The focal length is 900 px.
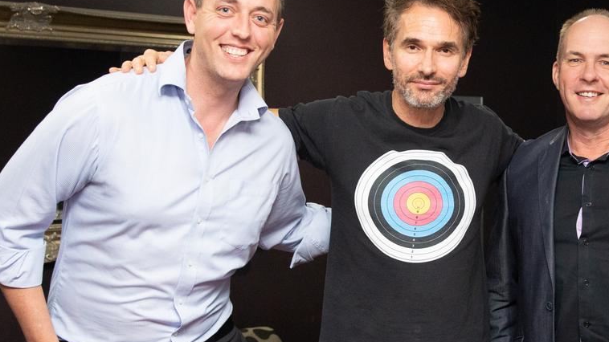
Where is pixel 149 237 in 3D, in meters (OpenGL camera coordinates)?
(-0.34, -0.15, -2.05)

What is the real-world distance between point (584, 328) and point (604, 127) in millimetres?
544

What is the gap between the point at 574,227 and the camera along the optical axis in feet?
7.61

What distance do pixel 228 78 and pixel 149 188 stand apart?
0.32 meters

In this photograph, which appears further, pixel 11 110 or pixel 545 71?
pixel 545 71

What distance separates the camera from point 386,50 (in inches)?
96.4

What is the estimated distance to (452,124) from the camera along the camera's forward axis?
2.40 m

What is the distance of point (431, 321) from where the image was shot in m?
2.18

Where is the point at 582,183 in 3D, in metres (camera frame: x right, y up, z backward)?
(0.74, -0.03, -2.36)

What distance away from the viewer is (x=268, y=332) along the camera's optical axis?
4.36 metres

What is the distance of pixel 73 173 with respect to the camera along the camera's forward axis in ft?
6.56

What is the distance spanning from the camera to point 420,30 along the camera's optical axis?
2.32 meters

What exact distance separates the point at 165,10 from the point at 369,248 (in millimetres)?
2520

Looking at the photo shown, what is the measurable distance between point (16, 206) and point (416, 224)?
93cm

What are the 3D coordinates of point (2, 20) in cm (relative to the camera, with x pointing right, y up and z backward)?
(-127, 63, -395)

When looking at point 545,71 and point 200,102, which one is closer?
point 200,102

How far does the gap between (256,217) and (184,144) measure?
25 centimetres

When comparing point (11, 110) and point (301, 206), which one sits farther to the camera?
point (11, 110)

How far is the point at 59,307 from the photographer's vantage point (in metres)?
2.09

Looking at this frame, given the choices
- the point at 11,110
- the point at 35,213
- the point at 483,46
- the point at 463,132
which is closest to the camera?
the point at 35,213

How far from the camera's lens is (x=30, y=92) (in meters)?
4.03

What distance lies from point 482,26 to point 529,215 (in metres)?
3.35

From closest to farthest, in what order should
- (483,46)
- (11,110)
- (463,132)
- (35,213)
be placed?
(35,213) < (463,132) < (11,110) < (483,46)
